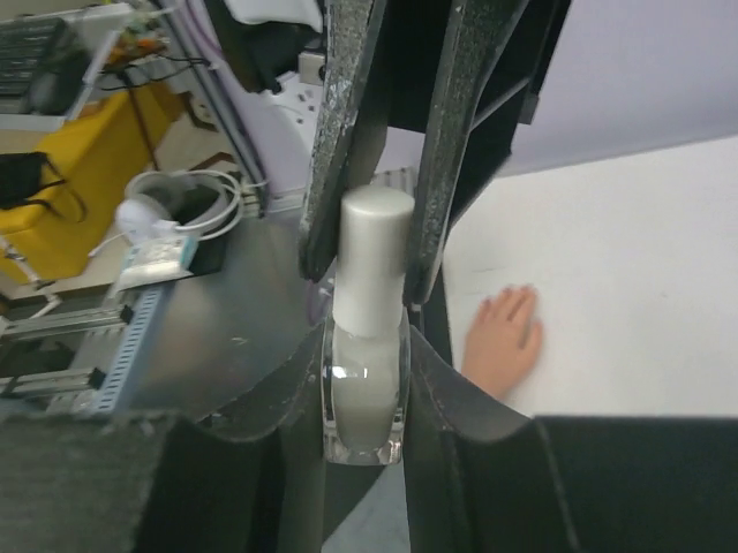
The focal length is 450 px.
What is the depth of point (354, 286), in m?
0.10
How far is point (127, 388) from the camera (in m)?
0.67
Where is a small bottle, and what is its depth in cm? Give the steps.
Location: (367, 327)
Opposite edges: (363, 464), (369, 186)
Size in pixels = √((369 - 363)² + (464 - 186)²) = 278 px
True size ≈ 6.9 cm
Distance from the camera = focal length × true size / size in pixels = 450 × 6.9 / 278 = 11.2 cm
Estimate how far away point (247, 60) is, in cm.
42.3
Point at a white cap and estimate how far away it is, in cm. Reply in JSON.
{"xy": [375, 210], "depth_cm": 9.1}
